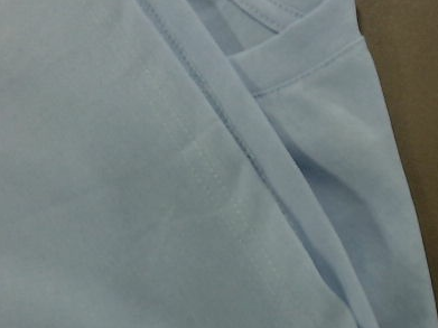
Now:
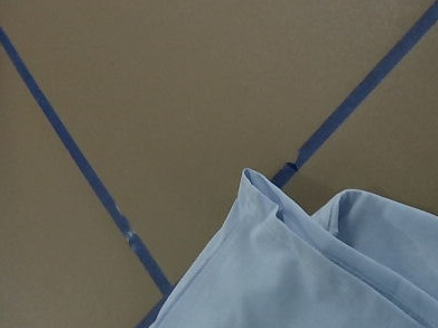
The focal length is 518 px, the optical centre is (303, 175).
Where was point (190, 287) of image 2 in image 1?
out of view
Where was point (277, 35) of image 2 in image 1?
out of view
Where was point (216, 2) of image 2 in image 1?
out of view
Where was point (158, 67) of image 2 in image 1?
out of view
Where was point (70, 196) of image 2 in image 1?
out of view
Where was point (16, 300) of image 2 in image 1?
out of view
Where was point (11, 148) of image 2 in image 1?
out of view
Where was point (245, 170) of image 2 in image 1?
out of view
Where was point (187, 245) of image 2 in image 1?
out of view
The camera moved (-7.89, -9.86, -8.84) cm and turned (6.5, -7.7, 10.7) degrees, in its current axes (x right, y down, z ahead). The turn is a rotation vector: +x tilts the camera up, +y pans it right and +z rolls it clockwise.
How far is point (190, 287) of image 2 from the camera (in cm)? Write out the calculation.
Match in image 1: out of view, so can't triangulate
Estimated depth ≈ 35.7 cm
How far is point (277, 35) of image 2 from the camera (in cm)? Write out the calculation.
Match in image 1: out of view, so can't triangulate
Estimated depth ≈ 36.4 cm
